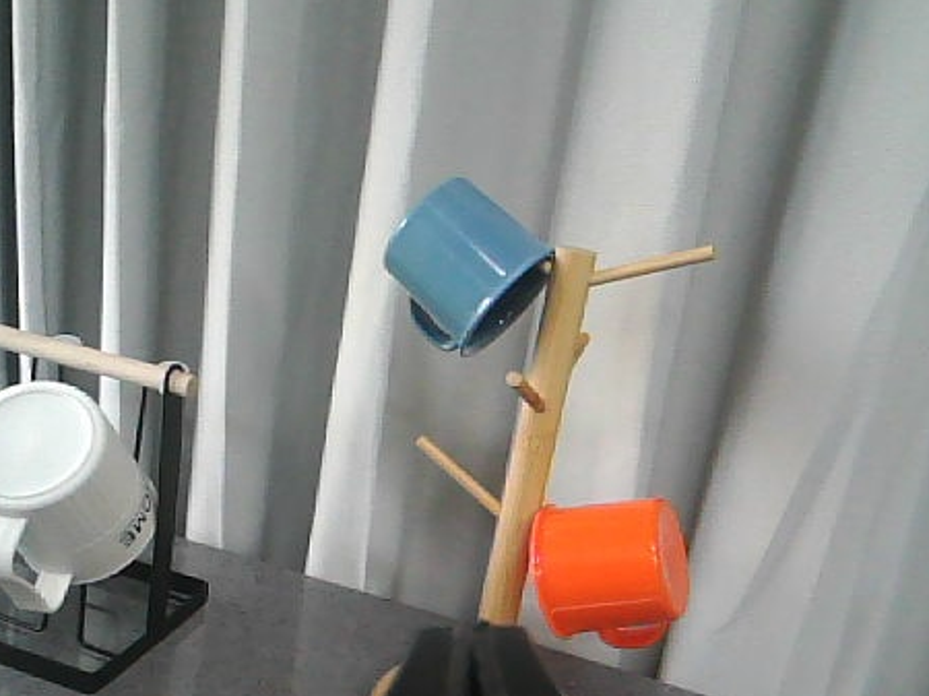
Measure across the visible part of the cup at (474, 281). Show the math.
Physical span ≈ 8.0 cm
Endpoints: (401, 222), (517, 315)
Span in the image = √((517 − 401)² + (315 − 222)²) = 149 px
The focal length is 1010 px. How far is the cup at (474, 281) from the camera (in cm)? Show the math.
Distance from the camera = focal length × physical span / span in the image = 1010 × 8.0 / 149 = 54.2 cm
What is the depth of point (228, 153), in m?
0.68
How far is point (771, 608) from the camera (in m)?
0.66
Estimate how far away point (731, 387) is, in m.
0.66
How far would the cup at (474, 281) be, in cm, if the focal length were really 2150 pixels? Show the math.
Distance from the camera = focal length × physical span / span in the image = 2150 × 8.0 / 149 = 115.4 cm
